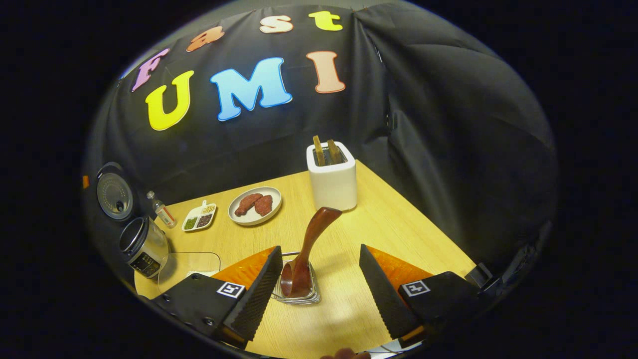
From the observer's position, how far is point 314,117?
28.83 inches

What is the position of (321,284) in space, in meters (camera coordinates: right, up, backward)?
(0.004, -0.232, -0.262)

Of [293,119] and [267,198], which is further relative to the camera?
[293,119]

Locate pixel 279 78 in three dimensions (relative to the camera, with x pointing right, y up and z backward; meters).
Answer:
(-0.190, 0.564, -0.586)

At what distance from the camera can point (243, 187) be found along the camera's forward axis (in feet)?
2.266

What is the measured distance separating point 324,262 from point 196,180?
788 mm

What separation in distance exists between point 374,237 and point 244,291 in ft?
1.141

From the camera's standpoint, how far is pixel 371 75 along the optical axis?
67.9cm

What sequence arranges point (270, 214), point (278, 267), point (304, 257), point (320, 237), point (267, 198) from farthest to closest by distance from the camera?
point (267, 198)
point (270, 214)
point (320, 237)
point (304, 257)
point (278, 267)

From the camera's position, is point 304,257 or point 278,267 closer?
point 278,267

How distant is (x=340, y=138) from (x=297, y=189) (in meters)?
0.420

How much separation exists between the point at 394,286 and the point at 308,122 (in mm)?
785

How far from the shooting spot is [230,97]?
0.557 meters

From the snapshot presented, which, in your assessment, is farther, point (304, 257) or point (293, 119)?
point (293, 119)

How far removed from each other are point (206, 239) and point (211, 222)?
92 mm

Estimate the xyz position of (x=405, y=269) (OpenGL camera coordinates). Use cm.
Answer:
(6.3, -7.1, -8.9)

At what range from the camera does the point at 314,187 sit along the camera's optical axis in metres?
0.413

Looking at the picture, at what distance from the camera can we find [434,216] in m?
0.661

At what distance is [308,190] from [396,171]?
0.555m

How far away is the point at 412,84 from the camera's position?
1.832ft

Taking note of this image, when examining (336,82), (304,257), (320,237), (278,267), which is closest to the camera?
(278,267)

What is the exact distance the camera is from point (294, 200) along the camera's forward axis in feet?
1.793

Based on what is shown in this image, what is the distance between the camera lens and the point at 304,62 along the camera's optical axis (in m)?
0.579
